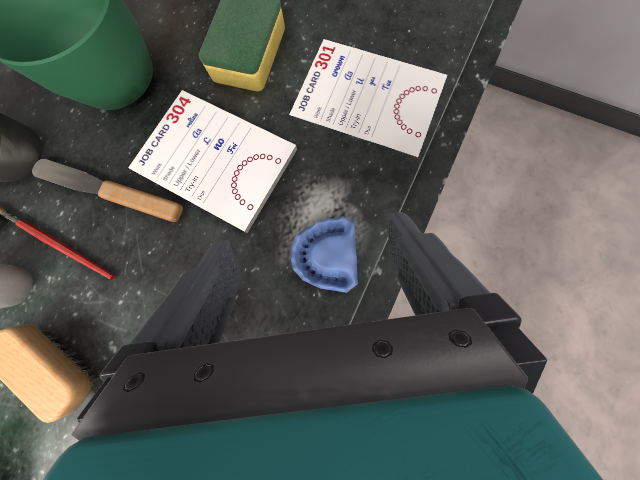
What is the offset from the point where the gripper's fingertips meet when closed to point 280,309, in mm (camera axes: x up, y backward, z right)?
(-64, -88, -33)

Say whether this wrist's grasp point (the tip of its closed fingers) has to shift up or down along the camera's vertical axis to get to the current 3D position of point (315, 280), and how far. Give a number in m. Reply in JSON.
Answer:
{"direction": "down", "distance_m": 0.034}

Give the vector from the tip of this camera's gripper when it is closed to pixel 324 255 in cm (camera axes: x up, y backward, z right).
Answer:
(-1.0, -7.9, 1.0)

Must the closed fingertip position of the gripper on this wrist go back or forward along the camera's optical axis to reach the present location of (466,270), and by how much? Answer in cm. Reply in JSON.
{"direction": "back", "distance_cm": 6.3}

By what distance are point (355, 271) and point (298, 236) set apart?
0.063 metres

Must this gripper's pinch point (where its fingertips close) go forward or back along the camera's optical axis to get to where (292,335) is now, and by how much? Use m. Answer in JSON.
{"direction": "back", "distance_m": 0.088}

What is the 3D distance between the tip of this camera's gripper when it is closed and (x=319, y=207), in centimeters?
11.0

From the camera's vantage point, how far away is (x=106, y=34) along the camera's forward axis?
0.696 ft

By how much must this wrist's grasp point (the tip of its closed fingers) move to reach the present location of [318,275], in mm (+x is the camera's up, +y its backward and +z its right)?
(-30, -89, 4)

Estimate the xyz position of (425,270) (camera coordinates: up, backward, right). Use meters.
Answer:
(-0.012, -0.095, 0.040)

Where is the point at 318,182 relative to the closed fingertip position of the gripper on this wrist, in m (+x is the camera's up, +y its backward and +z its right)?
(0.065, -0.109, 0.004)

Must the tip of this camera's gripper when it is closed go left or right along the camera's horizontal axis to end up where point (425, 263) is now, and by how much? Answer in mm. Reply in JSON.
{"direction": "right", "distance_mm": 48}

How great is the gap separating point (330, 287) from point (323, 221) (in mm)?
63

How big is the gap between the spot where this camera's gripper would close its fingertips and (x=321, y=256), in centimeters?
8.0

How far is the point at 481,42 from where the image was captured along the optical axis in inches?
11.32

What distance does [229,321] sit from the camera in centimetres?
24.2

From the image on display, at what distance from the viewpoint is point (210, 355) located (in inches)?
2.53

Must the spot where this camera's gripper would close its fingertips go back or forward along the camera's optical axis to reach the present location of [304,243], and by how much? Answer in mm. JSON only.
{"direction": "forward", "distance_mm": 92}

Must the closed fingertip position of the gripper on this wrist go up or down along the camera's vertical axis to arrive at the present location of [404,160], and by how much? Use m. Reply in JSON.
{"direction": "up", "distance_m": 0.088}

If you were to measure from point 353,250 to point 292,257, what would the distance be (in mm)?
58
